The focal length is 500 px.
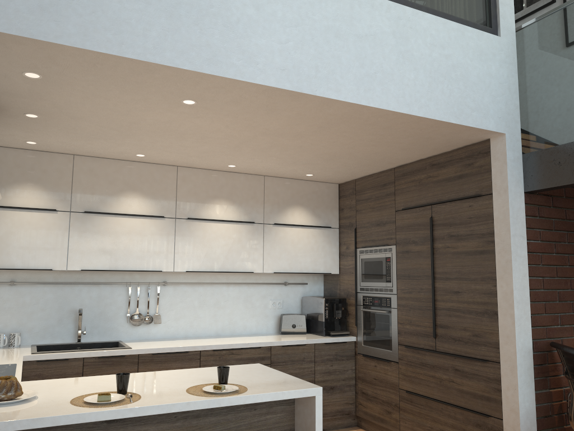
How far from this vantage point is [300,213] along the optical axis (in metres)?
5.00

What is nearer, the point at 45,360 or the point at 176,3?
the point at 176,3

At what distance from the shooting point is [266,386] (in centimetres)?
256

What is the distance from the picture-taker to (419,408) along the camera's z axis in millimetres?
3983

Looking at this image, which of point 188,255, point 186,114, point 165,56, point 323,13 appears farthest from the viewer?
point 188,255

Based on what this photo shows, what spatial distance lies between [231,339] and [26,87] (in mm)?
2734

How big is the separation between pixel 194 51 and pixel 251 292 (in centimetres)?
302

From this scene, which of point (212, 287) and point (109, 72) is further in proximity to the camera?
point (212, 287)

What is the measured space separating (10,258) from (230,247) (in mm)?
1789

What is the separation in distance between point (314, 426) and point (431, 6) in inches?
106

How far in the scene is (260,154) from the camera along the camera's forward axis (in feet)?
13.2

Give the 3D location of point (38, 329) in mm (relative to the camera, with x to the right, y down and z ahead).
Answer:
(-2054, 943, 4107)

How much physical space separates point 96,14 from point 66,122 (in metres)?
1.19

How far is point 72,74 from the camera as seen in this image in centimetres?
247

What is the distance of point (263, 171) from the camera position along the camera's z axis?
4.68 m

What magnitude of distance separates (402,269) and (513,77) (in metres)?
1.74

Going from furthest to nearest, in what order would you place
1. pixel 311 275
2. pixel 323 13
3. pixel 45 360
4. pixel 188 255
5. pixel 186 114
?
pixel 311 275, pixel 188 255, pixel 45 360, pixel 186 114, pixel 323 13

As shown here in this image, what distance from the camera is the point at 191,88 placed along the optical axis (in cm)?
265

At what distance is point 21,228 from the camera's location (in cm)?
385

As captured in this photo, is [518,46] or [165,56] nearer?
[165,56]

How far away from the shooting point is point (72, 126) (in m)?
3.33

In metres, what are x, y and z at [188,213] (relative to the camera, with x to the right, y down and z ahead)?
(-0.89, -0.02, 4.47)

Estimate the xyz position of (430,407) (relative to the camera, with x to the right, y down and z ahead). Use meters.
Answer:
(1.12, 1.49, 3.88)
